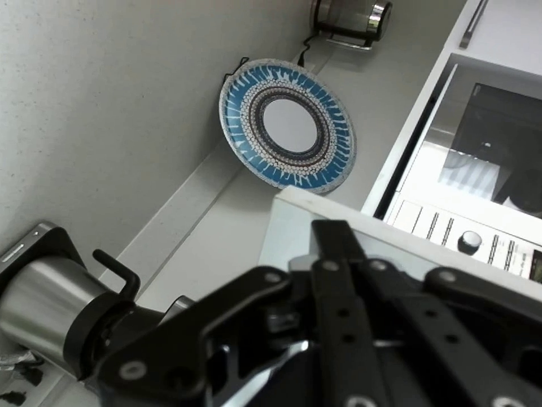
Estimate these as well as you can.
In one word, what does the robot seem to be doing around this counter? Unclear
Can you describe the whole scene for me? A black gripper reaches over a pale counter, seen at a tilted angle. A round blue, white and grey patterned item leans against the wall, with a metal pot-like vessel with a black handle to the left. A white appliance with a dark window and a knob is on the right.
What is the distance between the camera and the surface at x=105, y=330? Reply in plain English. The distance between the lens and the surface at x=105, y=330 is 61.6 centimeters.
Estimate the distance between the camera and the microwave at x=503, y=152. Reply in plain English. The depth of the microwave at x=503, y=152 is 70.4 centimeters.
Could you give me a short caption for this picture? Robot gripper above a kitchen counter
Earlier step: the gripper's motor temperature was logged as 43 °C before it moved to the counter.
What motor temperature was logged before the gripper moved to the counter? The logged motor temperature was 43 °C.
What is the depth value of the surface at x=301, y=73? Reply in plain English. From where the picture was taken, the surface at x=301, y=73 is about 127.7 centimeters away.
